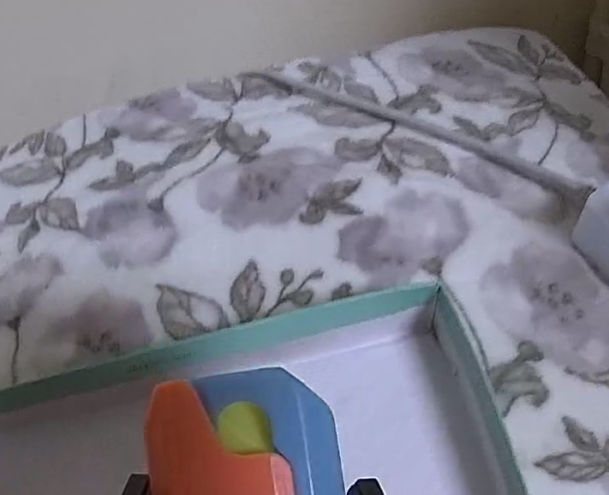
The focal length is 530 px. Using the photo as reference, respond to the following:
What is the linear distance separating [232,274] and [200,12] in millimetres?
219

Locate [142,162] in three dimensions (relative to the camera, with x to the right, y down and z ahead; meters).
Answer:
(-0.099, -0.055, 0.316)

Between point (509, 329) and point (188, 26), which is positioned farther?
point (188, 26)

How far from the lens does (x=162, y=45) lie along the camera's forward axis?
0.367 metres

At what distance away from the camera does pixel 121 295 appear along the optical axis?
25.0 centimetres

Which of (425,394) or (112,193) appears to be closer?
(425,394)

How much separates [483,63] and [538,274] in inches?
7.43

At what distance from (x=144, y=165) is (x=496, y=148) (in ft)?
0.684

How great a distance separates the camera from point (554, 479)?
0.176m

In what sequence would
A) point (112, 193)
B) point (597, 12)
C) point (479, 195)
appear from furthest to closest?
point (597, 12) → point (112, 193) → point (479, 195)

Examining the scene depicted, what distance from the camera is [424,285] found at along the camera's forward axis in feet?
0.661

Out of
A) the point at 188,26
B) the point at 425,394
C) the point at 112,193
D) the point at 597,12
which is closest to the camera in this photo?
the point at 425,394

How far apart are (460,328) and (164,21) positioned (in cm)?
30.1

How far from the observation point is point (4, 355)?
0.767 ft

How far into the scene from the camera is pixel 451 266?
24.3 cm

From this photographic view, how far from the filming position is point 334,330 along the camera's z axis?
209 millimetres

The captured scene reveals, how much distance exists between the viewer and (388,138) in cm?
30.3

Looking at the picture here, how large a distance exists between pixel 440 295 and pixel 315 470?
0.118 metres

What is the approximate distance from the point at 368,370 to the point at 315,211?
0.094m

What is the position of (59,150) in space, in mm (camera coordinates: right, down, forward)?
(-168, -74, 339)

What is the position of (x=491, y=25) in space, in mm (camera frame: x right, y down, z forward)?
(162, -197, 410)

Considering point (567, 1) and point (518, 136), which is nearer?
point (518, 136)

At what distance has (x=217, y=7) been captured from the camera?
0.358 metres
